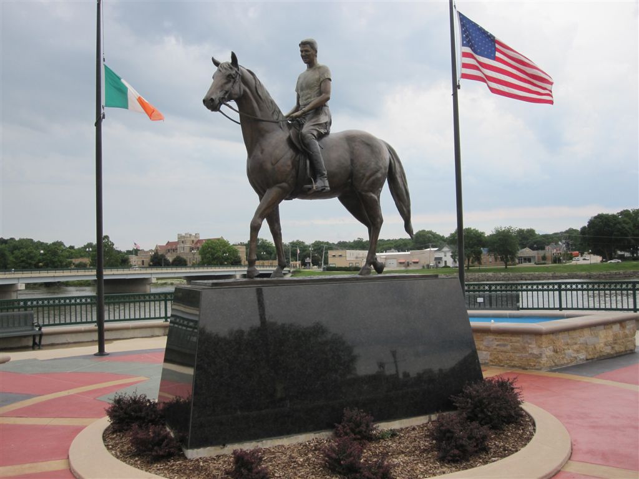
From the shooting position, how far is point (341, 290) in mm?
5934

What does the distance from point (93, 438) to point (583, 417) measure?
240 inches

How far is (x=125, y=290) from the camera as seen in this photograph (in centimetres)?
6188

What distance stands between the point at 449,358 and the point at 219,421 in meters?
3.09

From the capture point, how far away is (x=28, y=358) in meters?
11.6

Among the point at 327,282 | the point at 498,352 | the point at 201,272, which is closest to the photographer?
the point at 327,282

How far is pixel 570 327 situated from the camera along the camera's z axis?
9.71m

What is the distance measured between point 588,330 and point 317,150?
7.54 meters

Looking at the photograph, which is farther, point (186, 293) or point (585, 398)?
point (585, 398)

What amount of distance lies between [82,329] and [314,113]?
11020 millimetres

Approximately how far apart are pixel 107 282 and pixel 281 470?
65.2 metres

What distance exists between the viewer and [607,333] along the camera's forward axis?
417 inches

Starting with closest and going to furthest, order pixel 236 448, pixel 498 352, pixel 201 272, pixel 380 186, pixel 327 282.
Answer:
1. pixel 236 448
2. pixel 327 282
3. pixel 380 186
4. pixel 498 352
5. pixel 201 272

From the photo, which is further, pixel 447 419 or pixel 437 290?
pixel 437 290

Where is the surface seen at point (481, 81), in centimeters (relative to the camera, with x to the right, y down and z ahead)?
(396, -387, 1184)

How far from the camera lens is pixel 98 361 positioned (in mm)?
11141

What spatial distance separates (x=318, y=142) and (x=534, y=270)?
61970 mm

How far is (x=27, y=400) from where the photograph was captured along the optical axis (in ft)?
25.4

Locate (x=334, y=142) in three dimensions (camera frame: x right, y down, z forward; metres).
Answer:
(0.21, -1.36, 6.80)

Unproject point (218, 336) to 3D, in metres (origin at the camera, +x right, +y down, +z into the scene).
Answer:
(-1.05, 1.01, 5.04)

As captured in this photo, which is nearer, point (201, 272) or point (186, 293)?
point (186, 293)

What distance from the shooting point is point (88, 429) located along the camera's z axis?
586 centimetres

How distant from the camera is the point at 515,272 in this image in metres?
56.1
